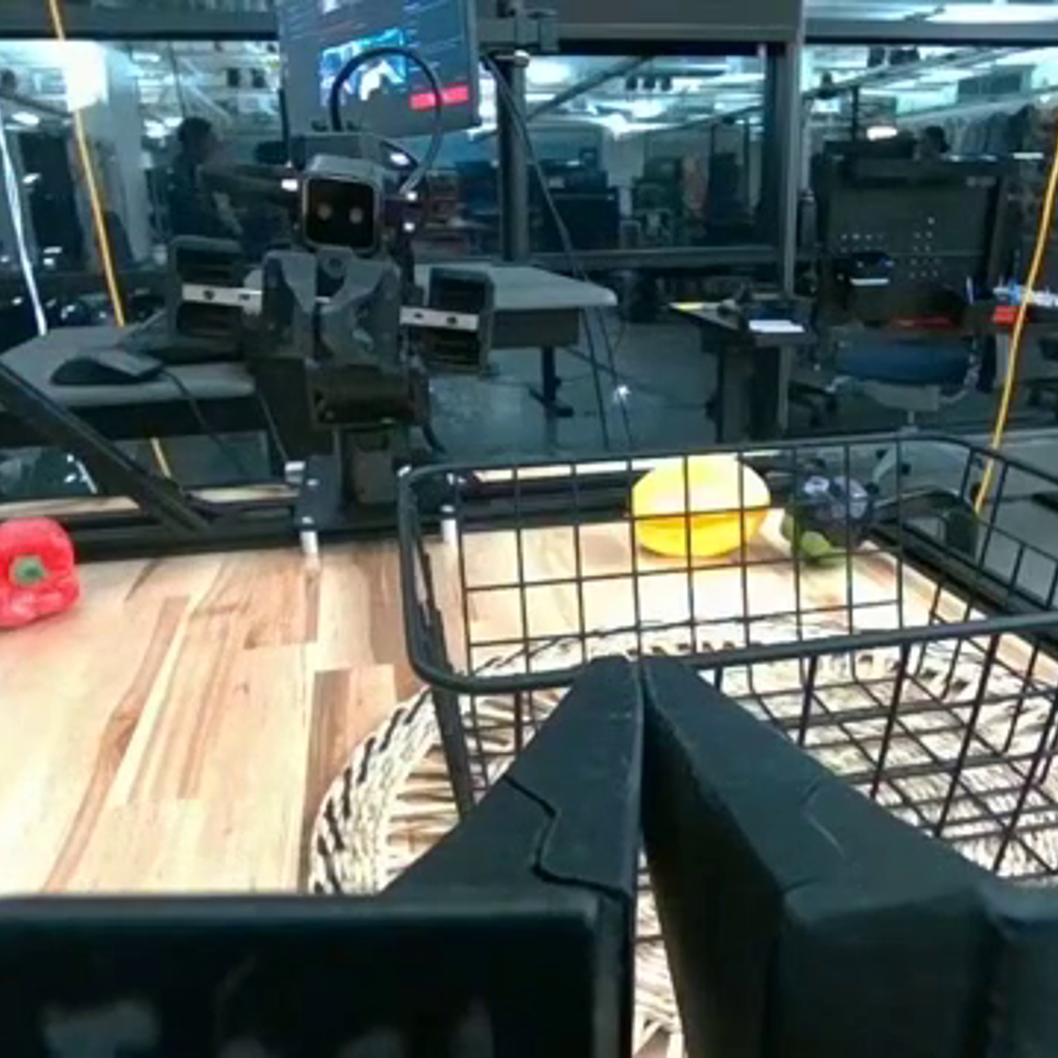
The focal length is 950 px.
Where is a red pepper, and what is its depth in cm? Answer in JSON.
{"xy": [13, 559], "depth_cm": 59.2}
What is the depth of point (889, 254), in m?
2.39
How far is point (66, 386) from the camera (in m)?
1.04
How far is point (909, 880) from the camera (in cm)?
5.8
